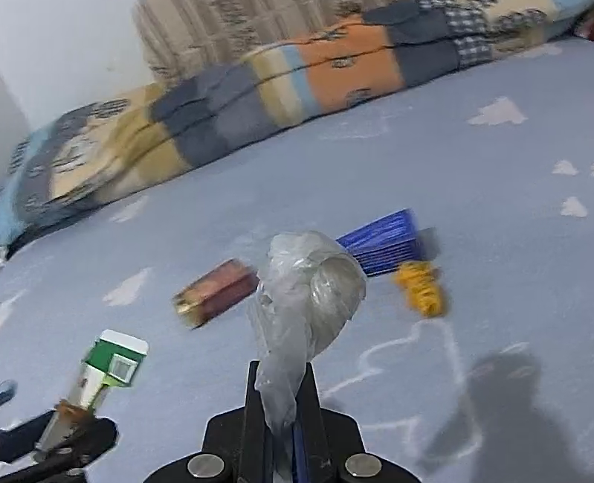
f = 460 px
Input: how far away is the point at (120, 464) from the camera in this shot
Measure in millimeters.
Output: Estimated at 354 millimeters.
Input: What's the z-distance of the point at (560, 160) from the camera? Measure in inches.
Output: About 18.1 inches.
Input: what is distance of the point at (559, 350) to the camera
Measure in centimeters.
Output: Its depth is about 28.3 centimeters.
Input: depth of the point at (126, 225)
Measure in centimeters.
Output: I'd say 83.9 centimeters.
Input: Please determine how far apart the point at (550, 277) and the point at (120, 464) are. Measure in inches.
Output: I'd say 16.0 inches.
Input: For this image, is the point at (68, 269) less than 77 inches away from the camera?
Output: Yes
